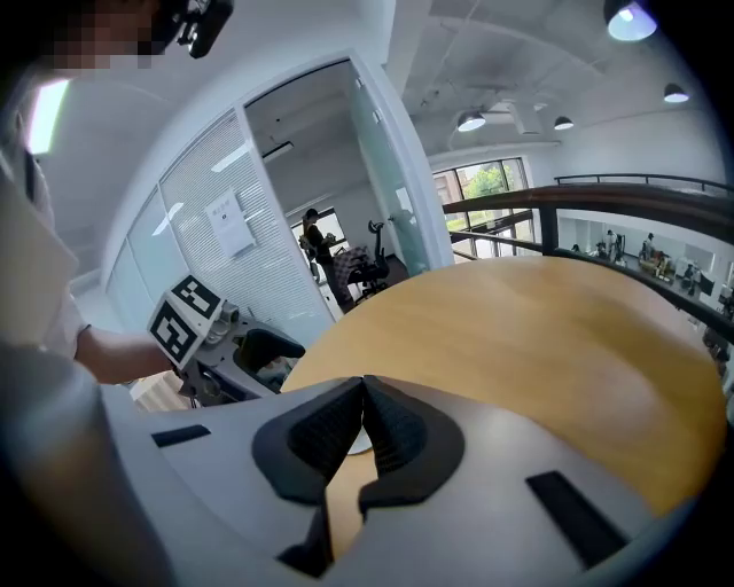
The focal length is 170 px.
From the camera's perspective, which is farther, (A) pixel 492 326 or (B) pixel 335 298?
(B) pixel 335 298

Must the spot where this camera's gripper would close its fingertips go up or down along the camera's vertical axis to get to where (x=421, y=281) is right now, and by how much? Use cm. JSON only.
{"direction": "up", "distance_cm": 8.7}

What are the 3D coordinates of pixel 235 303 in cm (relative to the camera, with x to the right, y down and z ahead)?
(-117.9, 11.9, 133.3)

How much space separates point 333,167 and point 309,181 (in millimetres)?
636

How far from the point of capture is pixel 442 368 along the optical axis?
28.9 centimetres

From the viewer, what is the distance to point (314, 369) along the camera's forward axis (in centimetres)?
42.8

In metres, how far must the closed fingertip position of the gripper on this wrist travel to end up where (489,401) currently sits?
0.233

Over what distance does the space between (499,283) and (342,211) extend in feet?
13.188

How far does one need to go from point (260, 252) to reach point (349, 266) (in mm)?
1634

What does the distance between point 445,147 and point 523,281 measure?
467.4 centimetres

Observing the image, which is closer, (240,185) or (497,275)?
(497,275)

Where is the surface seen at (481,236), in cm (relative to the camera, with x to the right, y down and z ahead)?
(72.3, -33.8, 95.9)

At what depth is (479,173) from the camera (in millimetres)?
3953

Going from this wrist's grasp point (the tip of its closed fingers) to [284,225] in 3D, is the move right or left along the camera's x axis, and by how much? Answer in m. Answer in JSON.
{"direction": "left", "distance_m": 0.592}

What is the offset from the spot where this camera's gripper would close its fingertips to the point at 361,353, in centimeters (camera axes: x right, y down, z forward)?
(-0.7, 10.9, 31.6)

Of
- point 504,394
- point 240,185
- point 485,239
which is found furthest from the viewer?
point 240,185

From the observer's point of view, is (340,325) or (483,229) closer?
(340,325)

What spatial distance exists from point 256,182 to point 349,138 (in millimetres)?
3477

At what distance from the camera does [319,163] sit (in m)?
3.358

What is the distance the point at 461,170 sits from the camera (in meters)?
3.943

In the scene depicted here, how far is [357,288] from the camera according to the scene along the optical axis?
126.47 inches

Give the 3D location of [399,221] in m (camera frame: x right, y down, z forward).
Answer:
(0.325, -0.683, 1.651)

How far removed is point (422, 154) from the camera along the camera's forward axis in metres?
0.965

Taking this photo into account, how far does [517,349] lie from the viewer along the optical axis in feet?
0.802

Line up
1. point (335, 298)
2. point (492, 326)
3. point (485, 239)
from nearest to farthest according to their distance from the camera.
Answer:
1. point (492, 326)
2. point (485, 239)
3. point (335, 298)

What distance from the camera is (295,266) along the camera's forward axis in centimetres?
125.9

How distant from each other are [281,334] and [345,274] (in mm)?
2545
